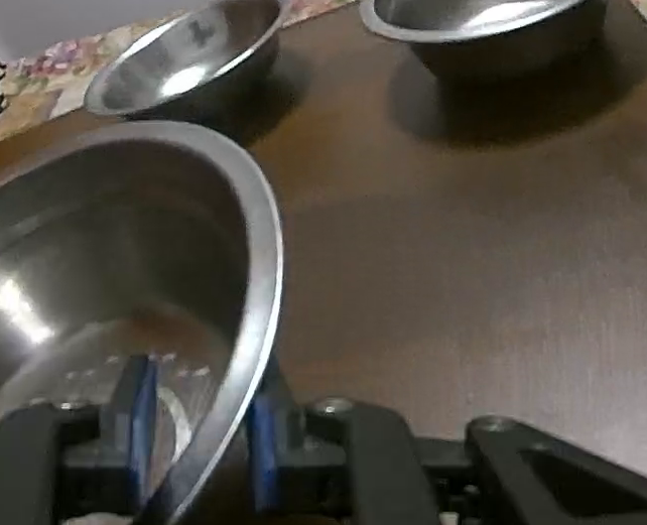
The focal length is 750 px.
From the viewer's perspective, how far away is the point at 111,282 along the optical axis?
0.201m

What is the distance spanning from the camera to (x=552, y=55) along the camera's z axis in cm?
29.1

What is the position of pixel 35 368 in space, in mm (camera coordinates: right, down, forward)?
(-83, 32, 204)

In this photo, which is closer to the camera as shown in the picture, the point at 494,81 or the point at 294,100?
the point at 494,81

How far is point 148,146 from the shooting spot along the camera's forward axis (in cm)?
18.4

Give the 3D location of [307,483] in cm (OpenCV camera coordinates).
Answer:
(-0.2, 3.0, 9.8)

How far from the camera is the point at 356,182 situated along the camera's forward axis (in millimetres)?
308

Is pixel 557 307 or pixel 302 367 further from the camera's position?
pixel 302 367

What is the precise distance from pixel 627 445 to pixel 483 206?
115mm

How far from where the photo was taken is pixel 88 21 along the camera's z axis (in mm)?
2363

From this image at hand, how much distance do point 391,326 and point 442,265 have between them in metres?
0.030

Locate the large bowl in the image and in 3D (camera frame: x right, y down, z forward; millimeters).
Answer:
(57, 263), at (-76, 1, 205)

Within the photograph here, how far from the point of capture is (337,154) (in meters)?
0.330

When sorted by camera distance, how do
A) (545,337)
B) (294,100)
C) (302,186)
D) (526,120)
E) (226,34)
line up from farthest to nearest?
1. (226,34)
2. (294,100)
3. (302,186)
4. (526,120)
5. (545,337)

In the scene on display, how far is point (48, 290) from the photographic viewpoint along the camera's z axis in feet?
0.674

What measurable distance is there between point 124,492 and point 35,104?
1433 millimetres

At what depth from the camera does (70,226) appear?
0.663 ft

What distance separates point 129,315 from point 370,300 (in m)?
0.087
